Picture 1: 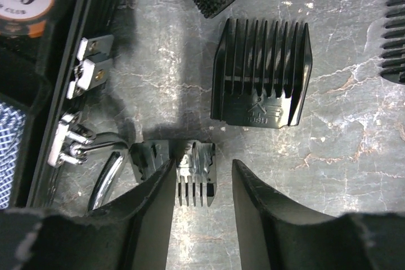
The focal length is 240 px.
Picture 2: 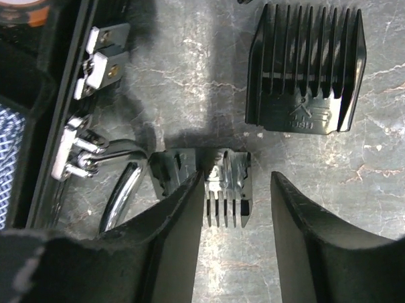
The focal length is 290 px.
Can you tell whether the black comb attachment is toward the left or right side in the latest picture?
right
